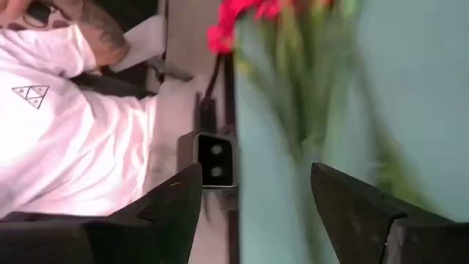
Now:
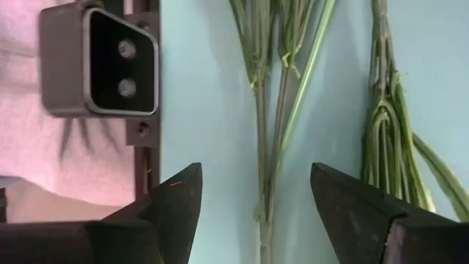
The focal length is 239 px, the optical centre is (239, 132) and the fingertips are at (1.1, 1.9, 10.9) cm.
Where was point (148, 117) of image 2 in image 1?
[232, 191]
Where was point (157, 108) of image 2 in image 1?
[237, 184]
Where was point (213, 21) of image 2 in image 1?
[269, 126]
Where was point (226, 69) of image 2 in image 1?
[279, 155]
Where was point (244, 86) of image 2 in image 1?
[289, 162]
